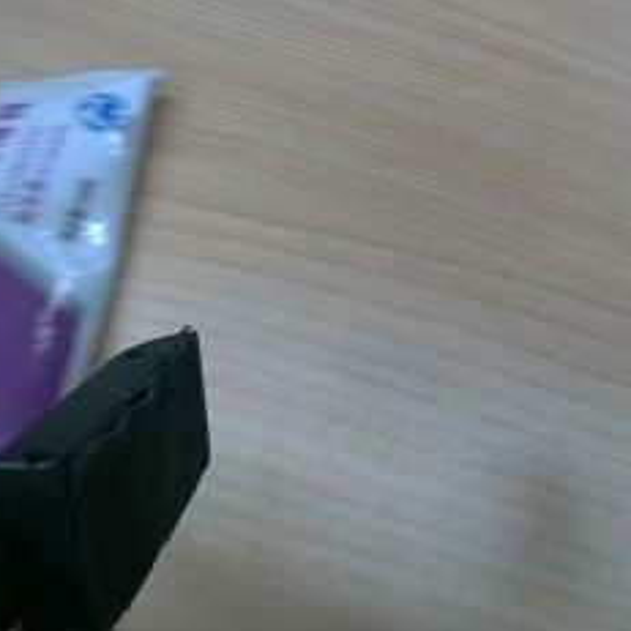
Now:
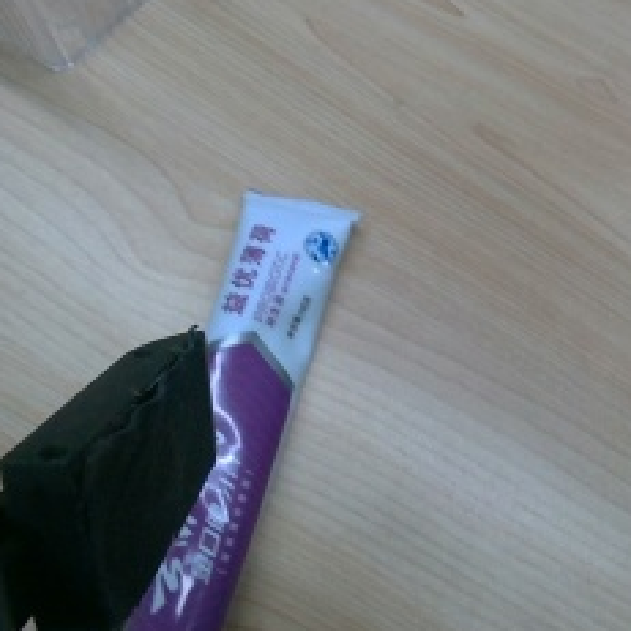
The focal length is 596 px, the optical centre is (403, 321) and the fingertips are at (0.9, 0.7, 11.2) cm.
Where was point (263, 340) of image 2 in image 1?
[10, 243]
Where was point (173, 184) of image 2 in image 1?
out of view
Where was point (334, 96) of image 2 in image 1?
out of view
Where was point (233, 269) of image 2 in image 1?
out of view
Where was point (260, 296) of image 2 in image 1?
[3, 183]
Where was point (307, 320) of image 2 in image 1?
[97, 216]
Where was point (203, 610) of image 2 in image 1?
out of view
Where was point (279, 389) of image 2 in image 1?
[41, 307]
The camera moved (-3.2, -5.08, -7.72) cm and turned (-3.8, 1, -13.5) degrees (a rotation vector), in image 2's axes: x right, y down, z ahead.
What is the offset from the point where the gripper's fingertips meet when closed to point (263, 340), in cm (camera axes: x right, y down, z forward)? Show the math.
Match in image 1: (10, 243)
Lens distortion: small
Without the rotation = (10, 243) rotated by (3.8, -1, 13.5) degrees = (23, 108)
Parallax in x = 23 − 263 = -240 px
Pixels from centre = 23 − 403 = -380 px
Depth = (focal length × move right − pixels from centre × move ahead) ÷ parallax = (596 × (-3.2) − (-380) × (-7.72)) ÷ (-240) = (-1907.2 − 2933.6) ÷ (-240) = -4840.8 ÷ (-240) = 20.2 cm
Right of the camera = (x − centre x) × depth ÷ focal length = (263 − 403) × 20.2 ÷ 596 = -4.7 cm
Down from the camera = (y − centre y) × depth ÷ focal length = (340 − 321) × 20.2 ÷ 596 = 0.6 cm
Offset = (right, down, depth) − fingertips = (-4.7, 0.6, 20.2) − (0.9, 0.7, 11.2) = (-5.6, -0.1, 9.0) cm
Would the fingertips close on that exact spot? no
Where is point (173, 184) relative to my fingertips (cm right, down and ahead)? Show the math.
Match in image 1: out of view, so can't triangulate
Estimated depth ≈ 23.3 cm
Right of the camera = (x − centre x) × depth ÷ focal length = (173 − 403) × 23.3 ÷ 596 = -9.0 cm
Down from the camera = (y − centre y) × depth ÷ focal length = (184 − 321) × 23.3 ÷ 596 = -5.4 cm
Offset = (right, down, depth) − fingertips = (-9.0, -5.4, 23.3) − (0.9, 0.7, 11.2) = (-9.9, -6.1, 12.1) cm
Would the fingertips close on that exact spot? no
